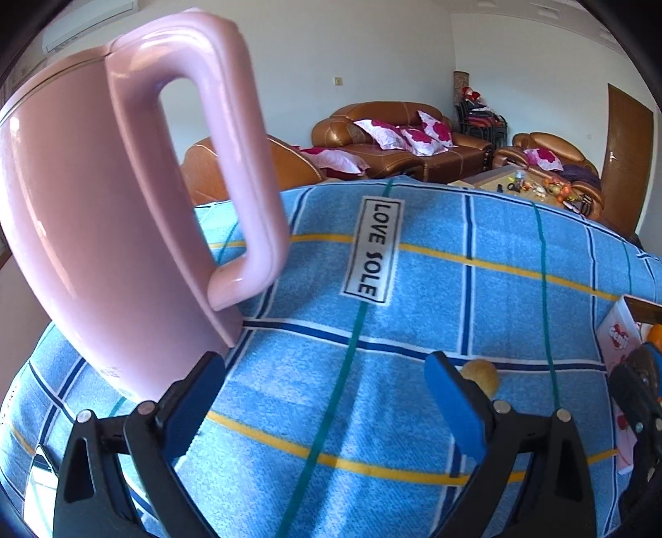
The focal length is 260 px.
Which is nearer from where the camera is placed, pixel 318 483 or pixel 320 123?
pixel 318 483

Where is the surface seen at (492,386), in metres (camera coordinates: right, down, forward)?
(0.095, 0.058, 0.110)

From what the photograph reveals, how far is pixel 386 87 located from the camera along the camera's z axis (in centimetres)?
215.9

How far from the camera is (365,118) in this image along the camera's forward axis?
195.9 centimetres

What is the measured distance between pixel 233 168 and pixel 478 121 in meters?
3.873

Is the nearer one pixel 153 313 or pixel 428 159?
pixel 153 313

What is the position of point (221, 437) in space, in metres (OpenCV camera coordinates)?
(-0.059, 0.089, 0.118)

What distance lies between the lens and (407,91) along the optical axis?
232.9cm

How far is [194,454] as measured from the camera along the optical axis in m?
0.110

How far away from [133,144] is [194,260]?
2.93 inches

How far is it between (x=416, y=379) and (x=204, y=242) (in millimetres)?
155

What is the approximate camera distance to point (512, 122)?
236.9 centimetres

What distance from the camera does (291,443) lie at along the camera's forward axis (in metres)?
0.115

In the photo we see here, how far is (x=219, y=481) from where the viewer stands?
9.7cm

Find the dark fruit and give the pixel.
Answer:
[644,366]

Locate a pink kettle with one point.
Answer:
[95, 224]

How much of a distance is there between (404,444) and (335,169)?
1192 millimetres

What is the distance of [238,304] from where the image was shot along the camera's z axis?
20.5 cm

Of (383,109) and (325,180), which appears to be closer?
(325,180)
